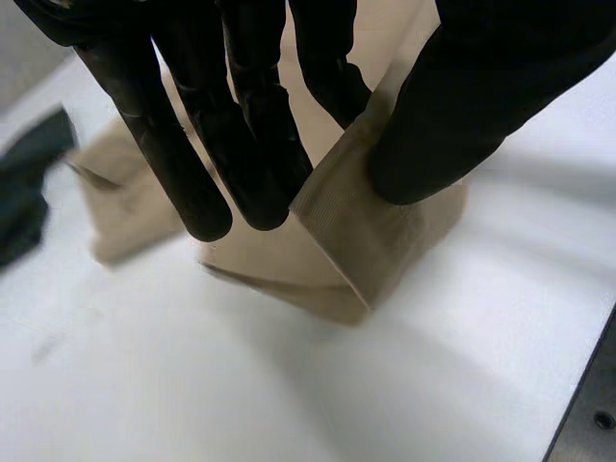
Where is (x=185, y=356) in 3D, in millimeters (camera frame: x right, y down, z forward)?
(-90, 89, 273)

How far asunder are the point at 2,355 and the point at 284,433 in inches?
11.19

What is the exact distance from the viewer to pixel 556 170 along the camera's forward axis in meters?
0.255

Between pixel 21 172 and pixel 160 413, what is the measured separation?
37.9 cm

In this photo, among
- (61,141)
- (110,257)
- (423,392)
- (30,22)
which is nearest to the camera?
(423,392)

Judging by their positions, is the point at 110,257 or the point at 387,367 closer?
the point at 387,367

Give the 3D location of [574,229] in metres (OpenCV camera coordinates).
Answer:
(0.164, -0.003, 0.231)

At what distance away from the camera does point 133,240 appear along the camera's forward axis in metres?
0.360

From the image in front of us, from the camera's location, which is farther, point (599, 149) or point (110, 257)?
point (110, 257)

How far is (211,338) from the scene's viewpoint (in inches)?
10.79

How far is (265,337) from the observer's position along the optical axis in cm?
26.1

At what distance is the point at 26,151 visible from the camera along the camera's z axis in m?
0.469

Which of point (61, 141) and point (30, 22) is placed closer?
point (61, 141)

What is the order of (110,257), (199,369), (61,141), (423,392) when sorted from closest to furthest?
(423,392) < (199,369) < (110,257) < (61,141)

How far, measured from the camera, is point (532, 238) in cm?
23.7

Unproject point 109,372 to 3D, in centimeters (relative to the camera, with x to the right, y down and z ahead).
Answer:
(-15.4, 10.6, 28.9)

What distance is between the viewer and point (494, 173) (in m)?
0.270

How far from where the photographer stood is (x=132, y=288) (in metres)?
0.327

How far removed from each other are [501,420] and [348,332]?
0.313ft

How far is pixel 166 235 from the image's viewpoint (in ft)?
1.134

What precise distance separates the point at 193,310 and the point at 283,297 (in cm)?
7.5

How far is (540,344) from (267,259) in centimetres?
18.8

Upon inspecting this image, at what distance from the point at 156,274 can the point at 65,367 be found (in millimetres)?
101
